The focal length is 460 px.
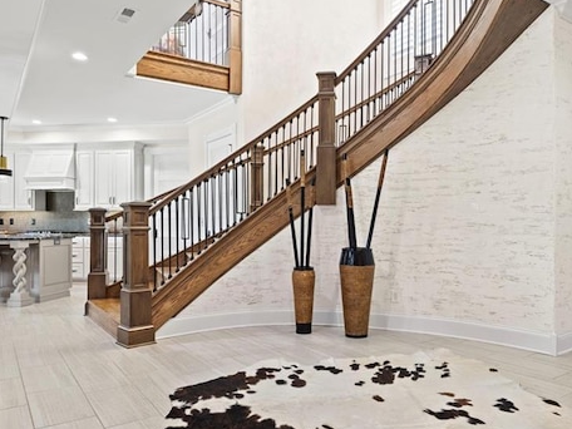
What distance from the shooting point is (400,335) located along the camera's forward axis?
4133 mm

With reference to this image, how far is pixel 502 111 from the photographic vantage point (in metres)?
3.85

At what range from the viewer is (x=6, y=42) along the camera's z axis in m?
4.43

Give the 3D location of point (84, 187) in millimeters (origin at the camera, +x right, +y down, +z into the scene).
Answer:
(-3745, -494, 8900)

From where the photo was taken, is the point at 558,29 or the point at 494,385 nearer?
the point at 494,385

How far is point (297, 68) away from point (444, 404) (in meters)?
5.25

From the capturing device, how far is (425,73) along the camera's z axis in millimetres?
4260

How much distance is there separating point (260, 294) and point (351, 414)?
238cm

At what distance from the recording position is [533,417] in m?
2.25

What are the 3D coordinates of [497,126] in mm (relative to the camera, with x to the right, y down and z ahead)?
(1806, -754, 3868)

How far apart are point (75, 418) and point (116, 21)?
11.4ft

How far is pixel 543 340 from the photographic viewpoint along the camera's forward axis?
3470 mm

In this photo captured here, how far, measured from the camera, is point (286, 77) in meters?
6.57

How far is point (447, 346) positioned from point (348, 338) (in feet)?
2.81

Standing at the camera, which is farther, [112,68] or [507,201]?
[112,68]

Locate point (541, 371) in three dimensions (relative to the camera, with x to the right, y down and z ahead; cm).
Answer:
(174, 108, 302)

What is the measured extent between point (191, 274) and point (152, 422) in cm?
209

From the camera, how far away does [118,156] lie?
8.82 meters

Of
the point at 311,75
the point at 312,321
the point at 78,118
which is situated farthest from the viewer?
the point at 78,118

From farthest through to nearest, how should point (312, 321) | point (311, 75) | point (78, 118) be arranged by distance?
point (78, 118)
point (311, 75)
point (312, 321)

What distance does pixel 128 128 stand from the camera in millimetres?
8753

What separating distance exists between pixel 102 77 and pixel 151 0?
91.6 inches

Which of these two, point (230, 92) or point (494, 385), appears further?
point (230, 92)
